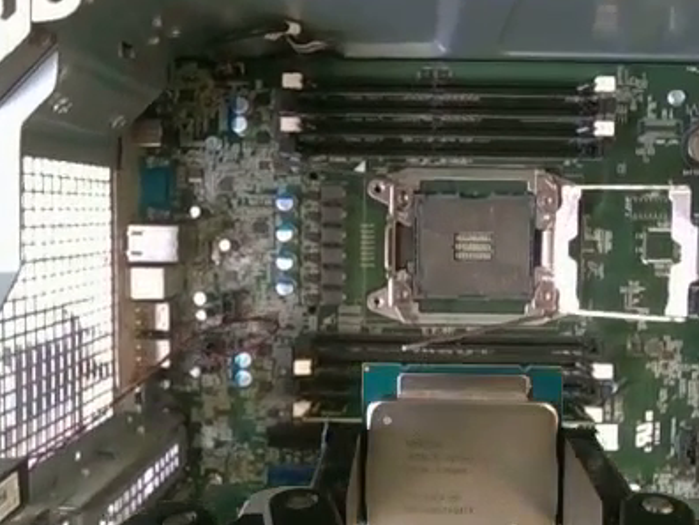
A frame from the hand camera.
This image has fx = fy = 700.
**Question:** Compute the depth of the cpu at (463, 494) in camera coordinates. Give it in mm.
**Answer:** 158 mm

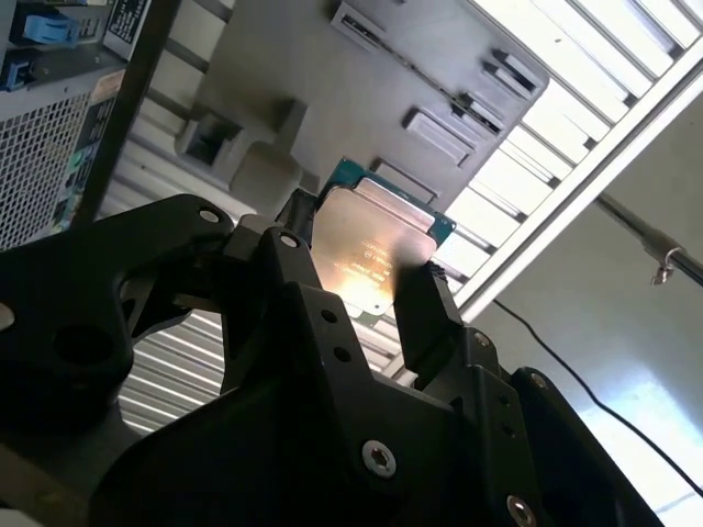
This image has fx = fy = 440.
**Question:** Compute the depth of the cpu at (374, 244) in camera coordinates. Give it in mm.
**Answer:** 135 mm

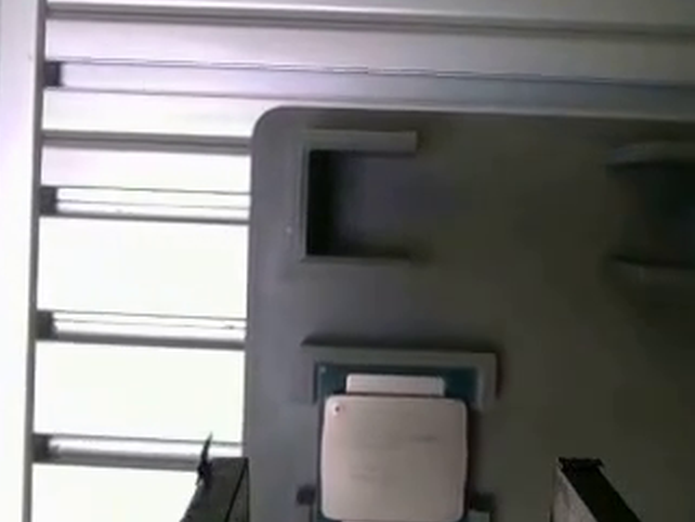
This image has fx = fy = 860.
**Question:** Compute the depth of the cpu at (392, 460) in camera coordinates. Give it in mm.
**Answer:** 251 mm

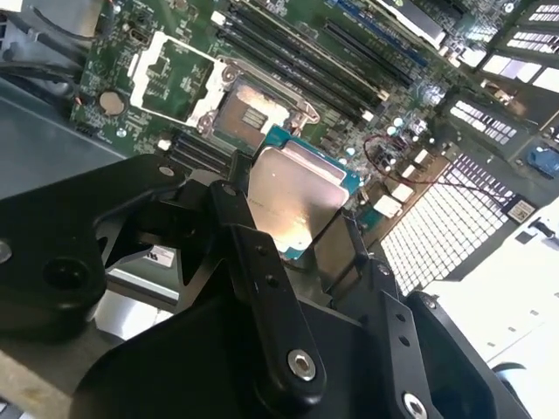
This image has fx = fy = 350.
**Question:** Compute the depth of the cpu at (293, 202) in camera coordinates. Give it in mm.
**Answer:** 142 mm

